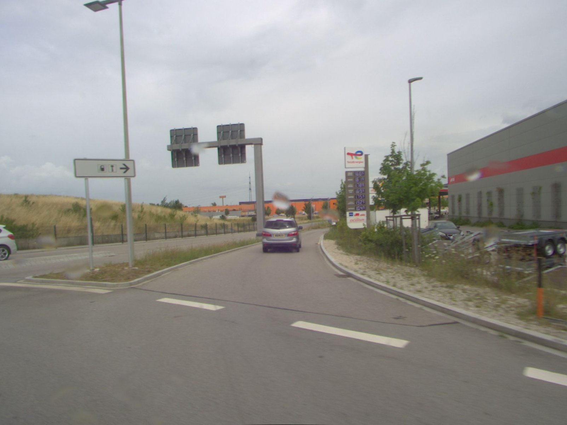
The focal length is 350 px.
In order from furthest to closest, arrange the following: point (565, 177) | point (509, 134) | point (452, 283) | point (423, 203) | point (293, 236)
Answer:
point (509, 134)
point (565, 177)
point (293, 236)
point (423, 203)
point (452, 283)

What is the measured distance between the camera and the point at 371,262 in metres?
12.5

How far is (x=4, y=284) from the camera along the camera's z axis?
835 cm

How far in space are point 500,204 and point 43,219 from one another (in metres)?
42.6

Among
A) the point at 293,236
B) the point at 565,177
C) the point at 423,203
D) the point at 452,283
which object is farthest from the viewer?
the point at 565,177

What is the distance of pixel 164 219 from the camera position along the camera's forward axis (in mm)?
50602

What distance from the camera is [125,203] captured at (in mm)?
56191

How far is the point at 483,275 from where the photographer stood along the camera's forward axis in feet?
29.1

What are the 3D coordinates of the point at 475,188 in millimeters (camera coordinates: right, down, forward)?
(21763, -2560, 39564)

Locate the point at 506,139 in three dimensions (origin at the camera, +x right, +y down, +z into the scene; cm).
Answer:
(2069, -649, 3239)

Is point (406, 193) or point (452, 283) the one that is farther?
point (406, 193)

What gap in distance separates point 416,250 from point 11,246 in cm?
1682

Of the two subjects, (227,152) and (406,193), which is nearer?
(406,193)

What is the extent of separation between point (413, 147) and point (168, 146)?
20.3m

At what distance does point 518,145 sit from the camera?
3040 centimetres

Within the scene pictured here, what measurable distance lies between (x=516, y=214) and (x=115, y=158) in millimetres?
33075

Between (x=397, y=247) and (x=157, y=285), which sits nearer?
(x=157, y=285)

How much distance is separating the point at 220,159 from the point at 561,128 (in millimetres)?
24984

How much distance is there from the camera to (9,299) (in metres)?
6.76

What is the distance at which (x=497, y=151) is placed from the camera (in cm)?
3411

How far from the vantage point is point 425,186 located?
1280 cm

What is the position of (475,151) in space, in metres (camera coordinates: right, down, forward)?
(21.53, -6.63, 39.18)

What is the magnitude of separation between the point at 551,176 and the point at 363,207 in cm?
1496
